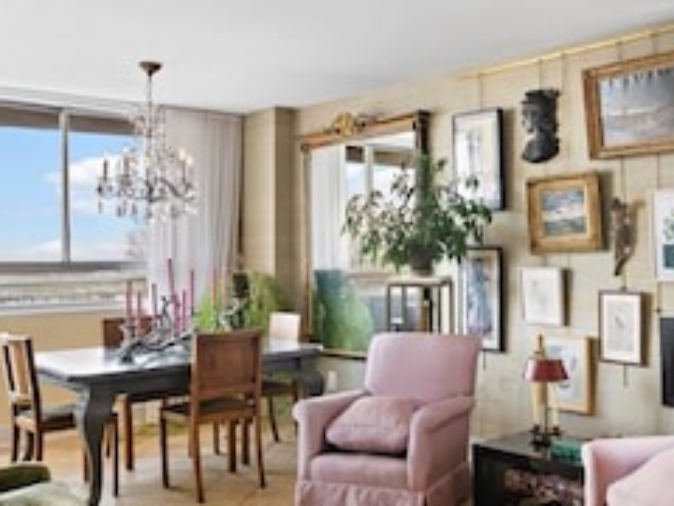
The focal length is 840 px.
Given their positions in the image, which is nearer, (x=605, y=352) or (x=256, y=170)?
(x=605, y=352)

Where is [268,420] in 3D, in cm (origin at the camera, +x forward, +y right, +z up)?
(632, -47, -124)

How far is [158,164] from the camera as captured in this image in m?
5.08

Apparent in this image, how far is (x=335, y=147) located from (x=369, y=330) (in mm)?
1345

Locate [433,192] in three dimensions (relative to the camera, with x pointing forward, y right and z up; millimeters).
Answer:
(4982, 602, 358)

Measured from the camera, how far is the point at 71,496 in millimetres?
2800

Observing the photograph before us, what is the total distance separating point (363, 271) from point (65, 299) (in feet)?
7.29

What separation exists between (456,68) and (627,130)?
1.32m

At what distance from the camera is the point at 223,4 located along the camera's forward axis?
4005 mm

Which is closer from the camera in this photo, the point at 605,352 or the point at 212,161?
the point at 605,352

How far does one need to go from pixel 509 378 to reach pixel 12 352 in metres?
2.67

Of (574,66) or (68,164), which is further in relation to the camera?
(68,164)

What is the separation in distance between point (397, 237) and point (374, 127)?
1.09 m

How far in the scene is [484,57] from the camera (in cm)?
481

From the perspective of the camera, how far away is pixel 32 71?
5.56 meters

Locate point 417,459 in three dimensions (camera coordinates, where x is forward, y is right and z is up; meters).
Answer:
(3.83, 0.39, -0.96)

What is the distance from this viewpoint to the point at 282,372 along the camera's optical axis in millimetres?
5277

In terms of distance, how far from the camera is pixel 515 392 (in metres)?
4.76

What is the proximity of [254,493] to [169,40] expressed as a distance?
8.13 feet

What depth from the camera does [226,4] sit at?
400 centimetres

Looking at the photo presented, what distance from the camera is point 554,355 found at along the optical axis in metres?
4.51
